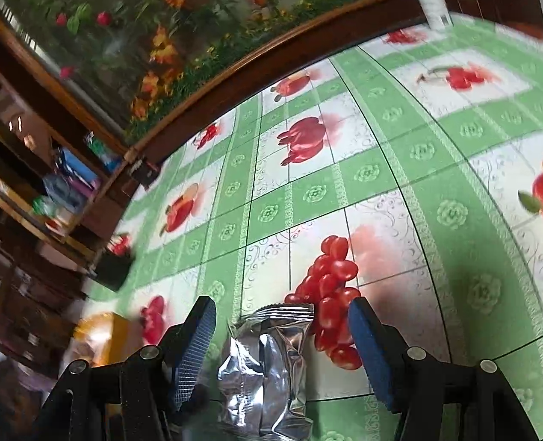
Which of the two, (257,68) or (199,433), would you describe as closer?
(199,433)

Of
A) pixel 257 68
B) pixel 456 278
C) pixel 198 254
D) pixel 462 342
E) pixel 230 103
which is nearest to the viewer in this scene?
pixel 462 342

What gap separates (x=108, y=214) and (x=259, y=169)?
4.799 ft

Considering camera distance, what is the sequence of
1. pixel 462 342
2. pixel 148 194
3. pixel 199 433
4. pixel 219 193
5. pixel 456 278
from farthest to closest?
pixel 148 194 > pixel 219 193 > pixel 199 433 > pixel 456 278 > pixel 462 342

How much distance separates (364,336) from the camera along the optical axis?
8.4 centimetres

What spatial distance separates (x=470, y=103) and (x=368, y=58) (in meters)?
0.21

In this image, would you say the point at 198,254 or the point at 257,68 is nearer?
the point at 198,254

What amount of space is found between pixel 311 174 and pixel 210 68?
1090 mm

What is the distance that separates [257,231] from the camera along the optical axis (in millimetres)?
243

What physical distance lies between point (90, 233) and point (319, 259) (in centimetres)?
211.9

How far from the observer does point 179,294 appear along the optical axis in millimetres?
260

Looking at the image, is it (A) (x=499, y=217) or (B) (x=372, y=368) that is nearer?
(B) (x=372, y=368)

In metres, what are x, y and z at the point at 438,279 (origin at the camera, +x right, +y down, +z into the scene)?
(0.097, 0.034, 0.128)

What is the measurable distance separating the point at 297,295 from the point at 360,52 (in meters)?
0.41

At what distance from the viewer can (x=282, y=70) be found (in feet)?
3.32

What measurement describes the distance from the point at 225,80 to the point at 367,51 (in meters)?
0.84

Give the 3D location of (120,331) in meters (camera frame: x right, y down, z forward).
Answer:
(-0.166, 0.119, 0.233)

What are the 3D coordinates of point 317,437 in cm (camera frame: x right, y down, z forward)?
(2.5, 12.4, 11.0)

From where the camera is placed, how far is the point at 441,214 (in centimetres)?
14.9

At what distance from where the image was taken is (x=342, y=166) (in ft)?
0.76

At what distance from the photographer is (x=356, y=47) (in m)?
0.38

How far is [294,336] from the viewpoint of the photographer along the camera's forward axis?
0.14 metres

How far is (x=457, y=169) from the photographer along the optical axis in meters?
0.16
